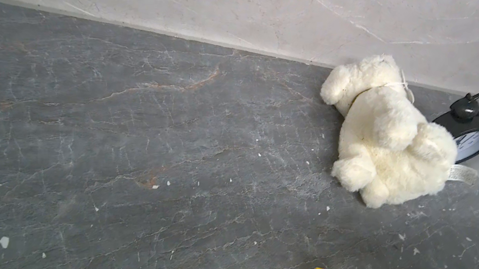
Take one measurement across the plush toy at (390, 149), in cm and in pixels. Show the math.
Physical size: about 21.2 cm
Edges: (364, 59), (406, 200)
Apparent size = sqrt((406 - 364)^2 + (200 - 59)^2) = 147 px
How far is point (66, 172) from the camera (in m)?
0.293
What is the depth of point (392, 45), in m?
0.591
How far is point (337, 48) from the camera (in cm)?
57.4
